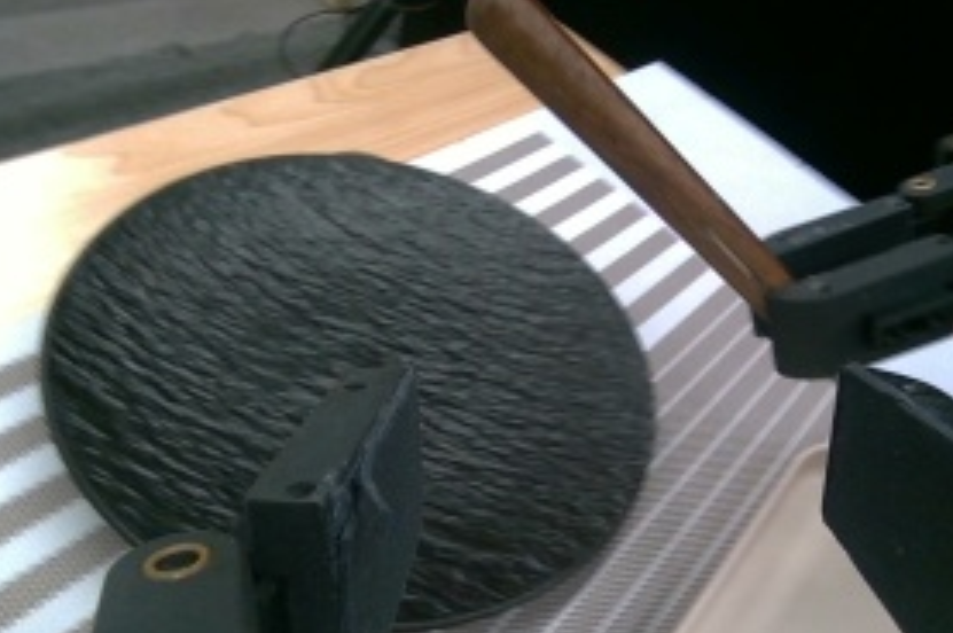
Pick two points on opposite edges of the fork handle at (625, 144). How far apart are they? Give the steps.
Physical span ≈ 1.1 cm
Edges: (606, 164), (650, 120)
Span in pixels = √((650 − 606)² + (164 − 120)²) = 62 px
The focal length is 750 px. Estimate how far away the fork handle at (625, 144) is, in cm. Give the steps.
Distance = focal length × physical span ÷ span in pixels = 750 × 1.1 ÷ 62 = 13.3 cm
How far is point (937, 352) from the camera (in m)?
0.405
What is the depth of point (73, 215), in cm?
31.6
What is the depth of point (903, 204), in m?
0.175
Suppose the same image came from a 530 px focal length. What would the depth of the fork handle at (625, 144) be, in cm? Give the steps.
Distance = focal length × physical span ÷ span in pixels = 530 × 1.1 ÷ 62 = 9.4 cm
